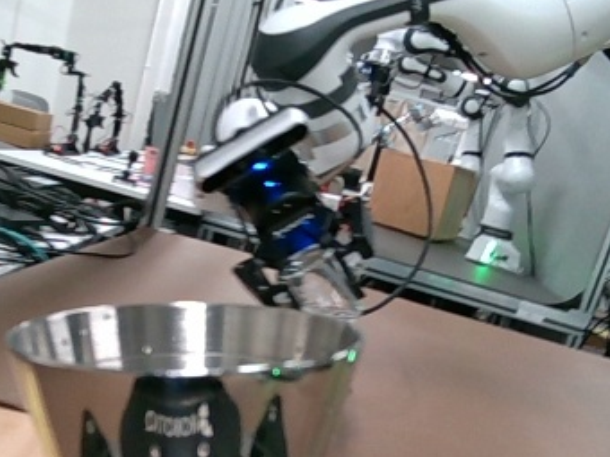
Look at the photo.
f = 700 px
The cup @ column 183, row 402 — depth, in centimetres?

8.1 centimetres

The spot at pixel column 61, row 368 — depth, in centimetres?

8.3 centimetres

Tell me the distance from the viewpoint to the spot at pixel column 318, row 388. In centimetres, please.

9.1 centimetres

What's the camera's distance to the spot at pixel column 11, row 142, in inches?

97.6 inches

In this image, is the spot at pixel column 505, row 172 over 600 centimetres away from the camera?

no

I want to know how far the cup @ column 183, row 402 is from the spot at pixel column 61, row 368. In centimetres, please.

1.6 centimetres

